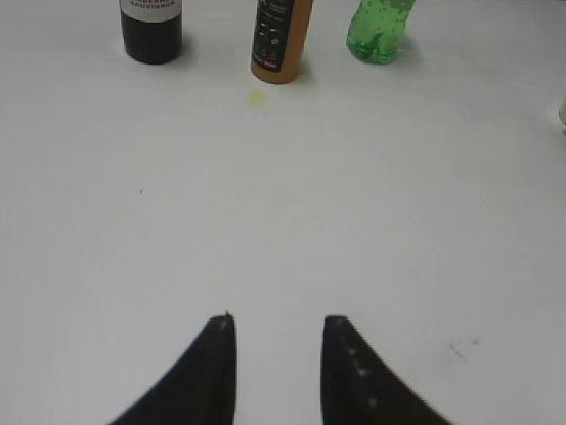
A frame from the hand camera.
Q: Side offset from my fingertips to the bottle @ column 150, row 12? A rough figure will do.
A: 12 centimetres to the left
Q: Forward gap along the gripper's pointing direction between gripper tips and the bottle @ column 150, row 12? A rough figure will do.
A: 41 centimetres
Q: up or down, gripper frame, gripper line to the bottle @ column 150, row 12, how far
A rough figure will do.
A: 9 centimetres up
